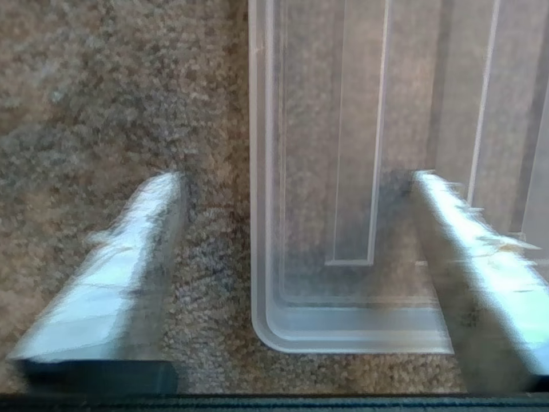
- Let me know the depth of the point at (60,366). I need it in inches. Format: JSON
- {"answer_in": 2.3}
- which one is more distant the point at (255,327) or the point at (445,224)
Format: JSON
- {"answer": "point at (255,327)"}
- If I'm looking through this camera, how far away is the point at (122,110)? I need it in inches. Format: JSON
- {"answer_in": 4.9}
